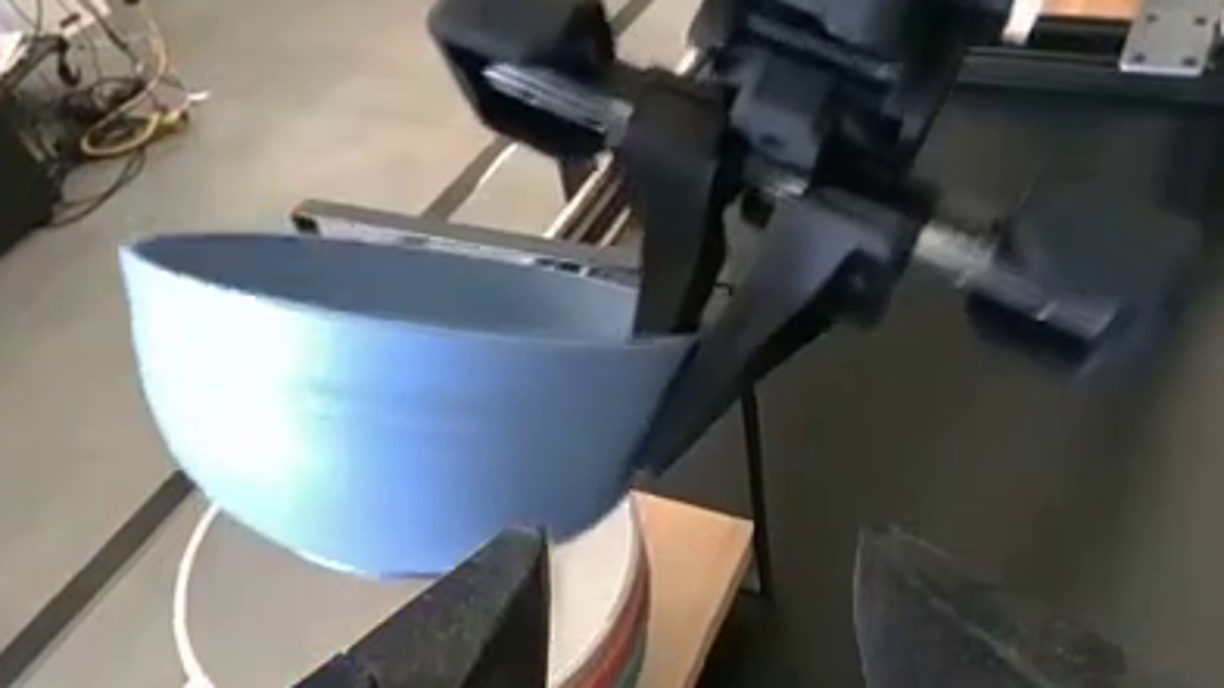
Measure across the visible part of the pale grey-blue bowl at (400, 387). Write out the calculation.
Actual size ≈ 11.5 cm
Opposite edges: (145, 388), (644, 433)
Size in the image = sqrt((644 - 145)^2 + (433 - 388)^2) = 501 px
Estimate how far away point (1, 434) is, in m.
2.044
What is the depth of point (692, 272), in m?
0.247
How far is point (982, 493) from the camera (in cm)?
48.2
